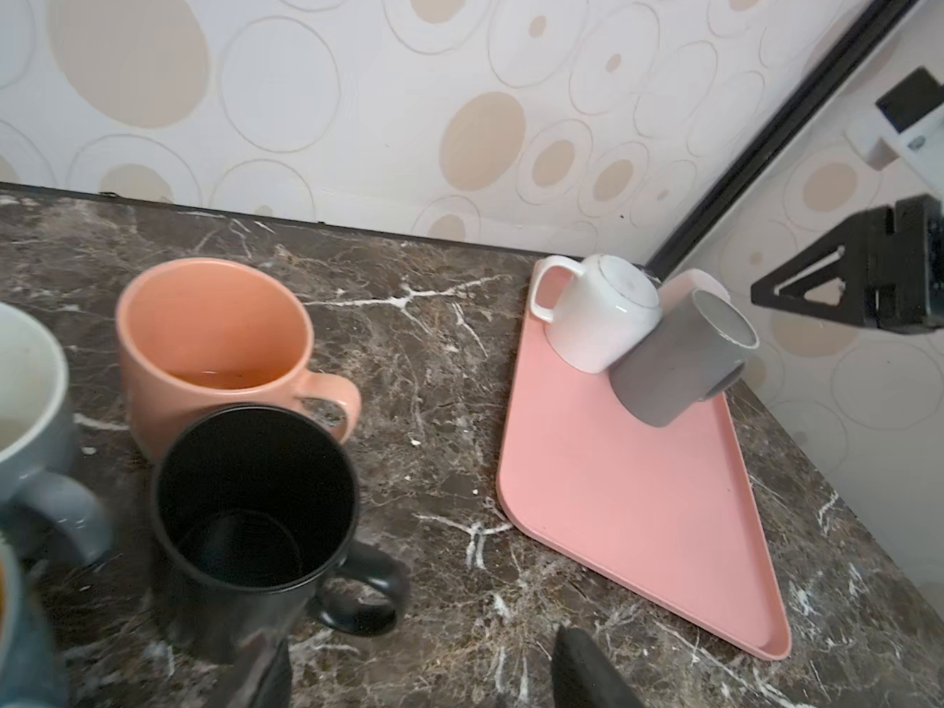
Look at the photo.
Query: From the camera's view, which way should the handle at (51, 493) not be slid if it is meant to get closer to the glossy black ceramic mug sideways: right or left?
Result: Left
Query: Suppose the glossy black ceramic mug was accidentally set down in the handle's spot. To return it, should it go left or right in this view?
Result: Right
